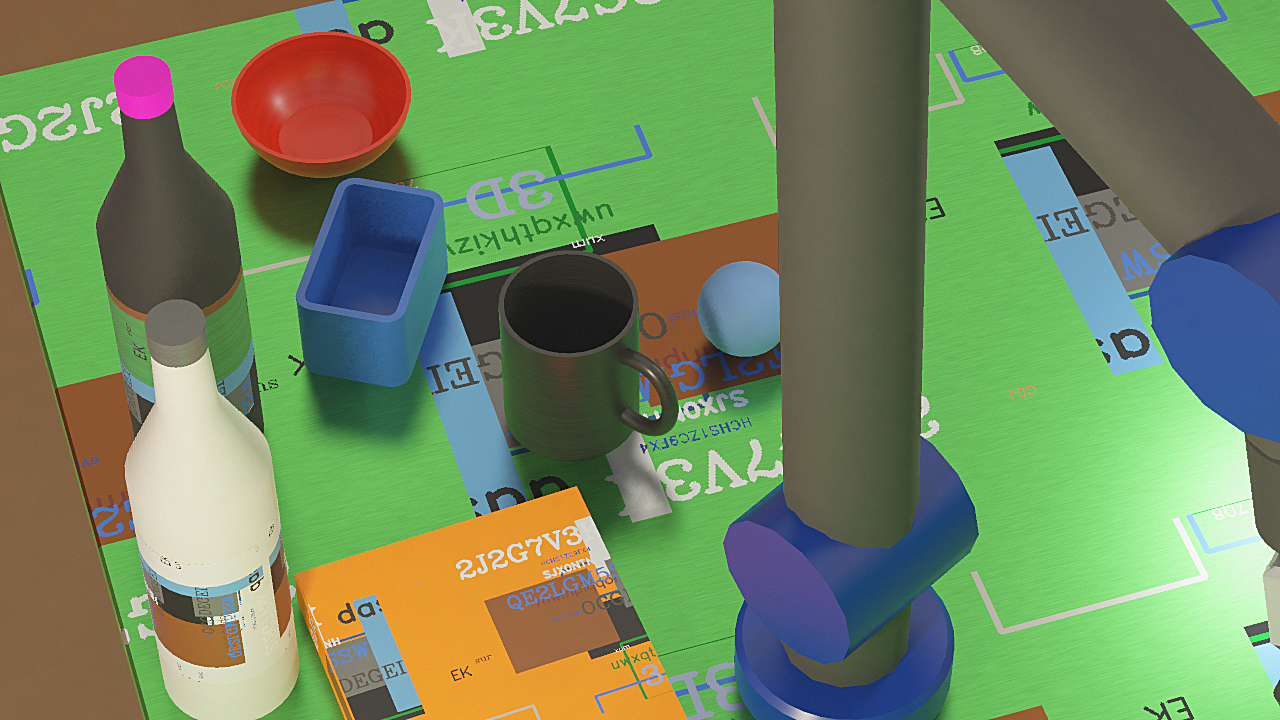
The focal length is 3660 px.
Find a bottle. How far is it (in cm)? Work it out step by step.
Position in the image: (209, 534)
Edges: (133, 521), (277, 500)
Apparent span = sqrt((277 - 133)**2 + (521 - 500)**2) = 146 px
Physical span ~ 7.5 cm
Distance from the camera = focal length * physical span / apparent span = 3660 * 7.5 / 146 = 188.0 cm
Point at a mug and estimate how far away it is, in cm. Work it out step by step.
Position in the image: (580, 385)
Edges: (539, 256), (606, 453)
Apparent span = sqrt((606 - 539)**2 + (453 - 256)**2) = 208 px
Physical span ~ 12.2 cm
Distance from the camera = focal length * physical span / apparent span = 3660 * 12.2 / 208 = 214.7 cm
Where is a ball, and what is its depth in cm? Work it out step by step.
Position in the image: (741, 309)
Edges: (738, 262), (738, 355)
Apparent span = 355 - 262 = 93 px
Physical span ~ 5.5 cm
Distance from the camera = focal length * physical span / apparent span = 3660 * 5.5 / 93 = 216.5 cm
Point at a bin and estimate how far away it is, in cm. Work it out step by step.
Position in the image: (372, 282)
Edges: (338, 377), (405, 186)
Apparent span = sqrt((405 - 338)**2 + (377 - 186)**2) = 202 px
Physical span ~ 12.2 cm
Distance from the camera = focal length * physical span / apparent span = 3660 * 12.2 / 202 = 221.0 cm
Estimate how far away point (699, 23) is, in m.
2.356
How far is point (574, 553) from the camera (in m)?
2.056
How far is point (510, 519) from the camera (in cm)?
207.1
